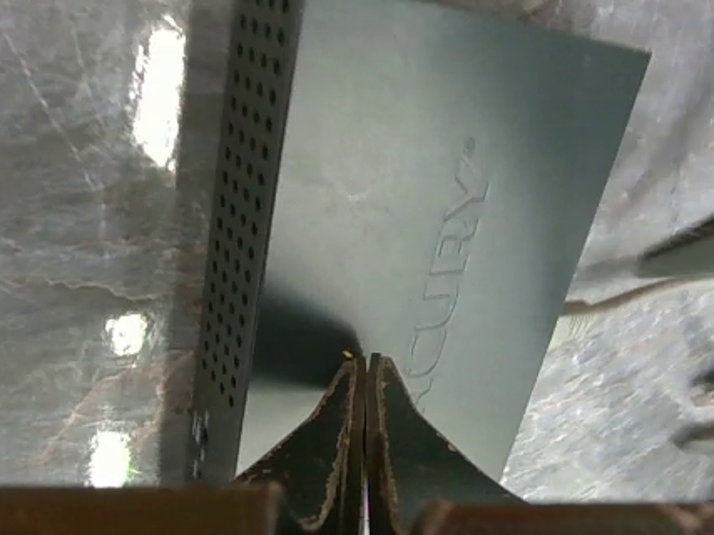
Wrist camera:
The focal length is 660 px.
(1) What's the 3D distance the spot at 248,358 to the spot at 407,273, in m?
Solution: 0.040
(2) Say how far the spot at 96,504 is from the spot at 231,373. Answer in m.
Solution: 0.108
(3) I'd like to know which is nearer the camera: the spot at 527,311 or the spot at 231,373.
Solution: spot at 231,373
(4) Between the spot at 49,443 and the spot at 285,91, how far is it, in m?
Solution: 0.094
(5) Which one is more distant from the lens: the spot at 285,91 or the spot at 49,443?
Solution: spot at 49,443
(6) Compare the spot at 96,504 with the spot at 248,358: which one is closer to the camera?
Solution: spot at 96,504
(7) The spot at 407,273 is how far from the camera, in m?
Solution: 0.147
